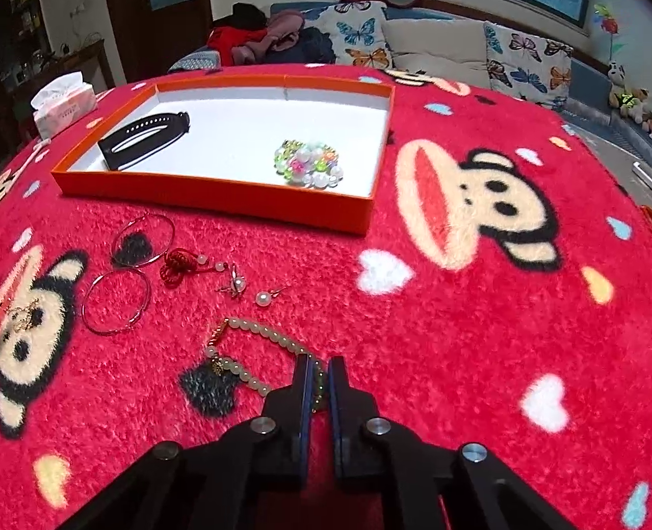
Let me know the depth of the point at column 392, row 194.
21.7 cm.
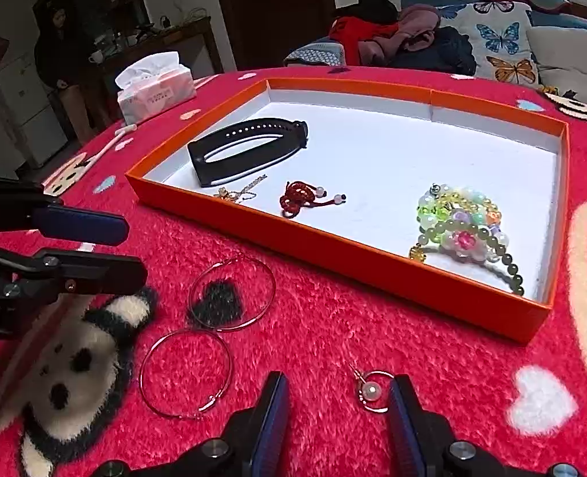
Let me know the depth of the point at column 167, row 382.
15.0 cm.
